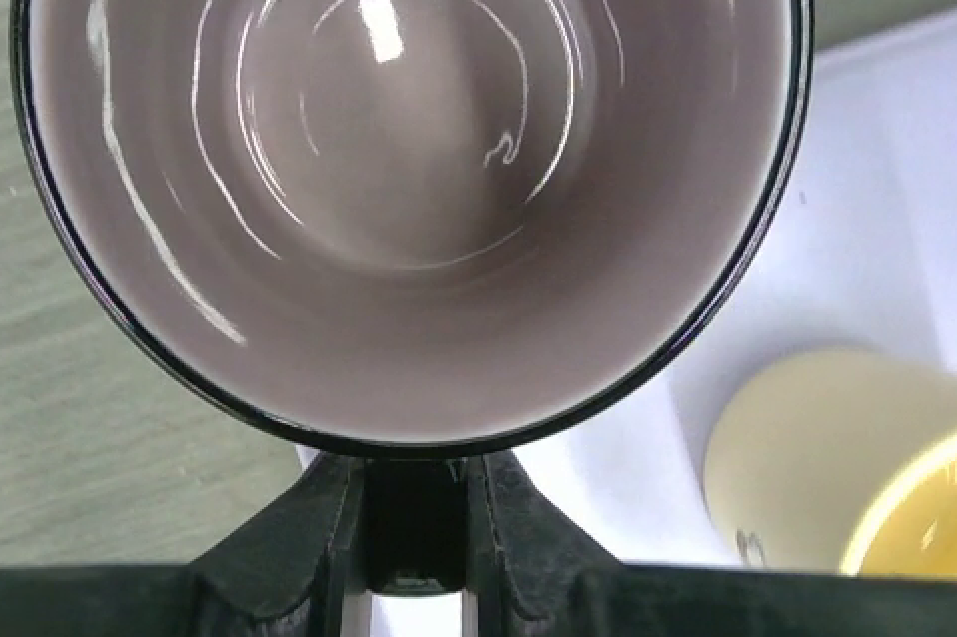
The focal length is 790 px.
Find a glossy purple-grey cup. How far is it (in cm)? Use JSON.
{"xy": [411, 153], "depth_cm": 12.2}
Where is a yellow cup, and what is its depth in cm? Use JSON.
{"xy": [855, 459], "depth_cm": 16.6}
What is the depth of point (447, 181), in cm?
12.2
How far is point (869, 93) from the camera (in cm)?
23.1
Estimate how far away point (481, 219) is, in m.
0.123
